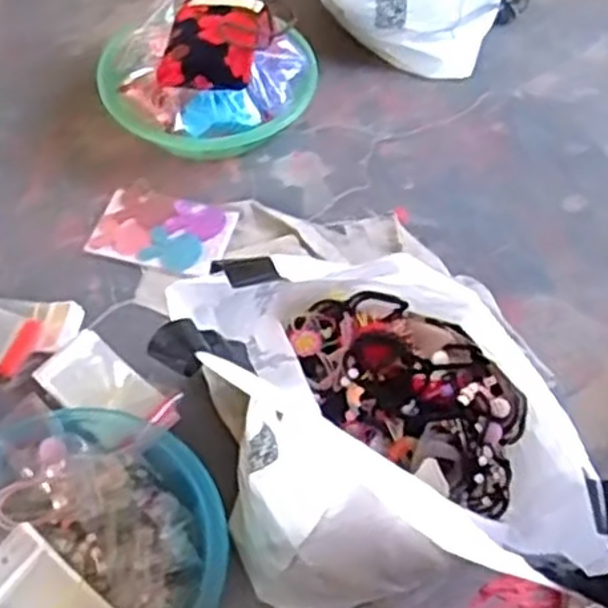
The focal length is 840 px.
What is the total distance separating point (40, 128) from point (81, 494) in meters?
0.496

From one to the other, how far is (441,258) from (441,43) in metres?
0.327

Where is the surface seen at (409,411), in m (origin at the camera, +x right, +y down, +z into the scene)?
(0.083, 0.085, 0.675)

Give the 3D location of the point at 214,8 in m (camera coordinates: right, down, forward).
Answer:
(-0.098, -0.325, 0.908)

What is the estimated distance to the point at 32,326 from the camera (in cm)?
80.5

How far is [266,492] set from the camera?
2.121 feet

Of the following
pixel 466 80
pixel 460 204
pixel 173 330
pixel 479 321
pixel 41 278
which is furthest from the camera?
pixel 466 80

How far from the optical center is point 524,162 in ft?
3.265

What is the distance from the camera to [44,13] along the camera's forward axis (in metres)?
1.140

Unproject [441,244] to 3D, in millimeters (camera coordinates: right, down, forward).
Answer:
(148, -65, 909)

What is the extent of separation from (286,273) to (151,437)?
22.1cm

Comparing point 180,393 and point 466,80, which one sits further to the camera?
point 466,80

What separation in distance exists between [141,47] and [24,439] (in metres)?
0.503

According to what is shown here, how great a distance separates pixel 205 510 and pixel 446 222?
17.29 inches

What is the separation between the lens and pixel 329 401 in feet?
2.265

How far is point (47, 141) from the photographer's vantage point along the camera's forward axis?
0.964m

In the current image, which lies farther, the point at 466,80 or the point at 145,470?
the point at 466,80

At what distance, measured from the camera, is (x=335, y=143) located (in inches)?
38.70

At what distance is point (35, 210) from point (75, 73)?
222 mm

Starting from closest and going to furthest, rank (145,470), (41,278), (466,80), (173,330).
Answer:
(173,330)
(145,470)
(41,278)
(466,80)

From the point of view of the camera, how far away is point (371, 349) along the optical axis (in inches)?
27.54

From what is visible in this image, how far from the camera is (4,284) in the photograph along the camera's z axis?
84.3cm

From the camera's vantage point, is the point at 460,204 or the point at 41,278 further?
the point at 460,204
